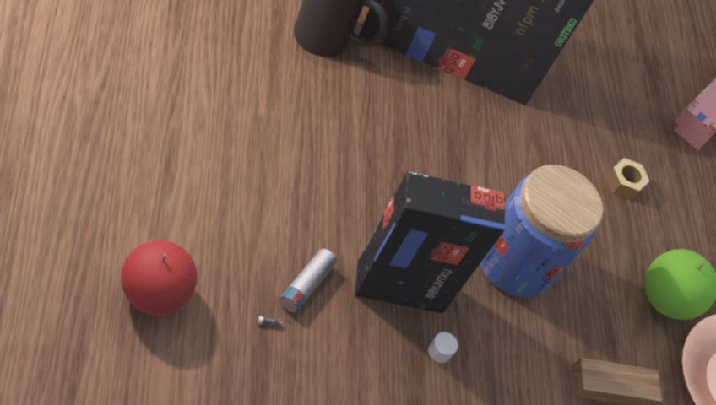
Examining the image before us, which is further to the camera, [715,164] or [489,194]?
[715,164]

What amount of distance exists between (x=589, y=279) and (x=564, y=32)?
10.49 inches

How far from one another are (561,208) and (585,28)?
41.6cm

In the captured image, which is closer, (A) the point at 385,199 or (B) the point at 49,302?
(B) the point at 49,302

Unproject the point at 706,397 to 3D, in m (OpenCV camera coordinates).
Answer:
(0.353, 0.198, 1.087)

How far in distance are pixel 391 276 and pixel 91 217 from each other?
29.0cm

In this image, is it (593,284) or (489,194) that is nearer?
(489,194)

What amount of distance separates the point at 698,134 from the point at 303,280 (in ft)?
1.793

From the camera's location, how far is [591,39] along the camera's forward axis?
134.7cm

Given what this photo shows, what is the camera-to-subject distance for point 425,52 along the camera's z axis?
4.044ft

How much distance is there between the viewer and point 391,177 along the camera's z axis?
1144 millimetres

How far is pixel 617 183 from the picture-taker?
3.959 ft

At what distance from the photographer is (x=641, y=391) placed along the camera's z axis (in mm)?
1059

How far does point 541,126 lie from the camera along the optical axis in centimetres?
124.3

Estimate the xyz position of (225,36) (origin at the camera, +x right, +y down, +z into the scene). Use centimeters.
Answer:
(-14.6, -18.4, 118.7)

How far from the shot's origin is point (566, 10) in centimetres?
112.9

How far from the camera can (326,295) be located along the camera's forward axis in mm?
1044

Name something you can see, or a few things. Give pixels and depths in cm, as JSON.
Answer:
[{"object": "nut", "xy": [631, 174], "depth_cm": 122.9}, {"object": "mug", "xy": [335, 25], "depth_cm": 116.7}]
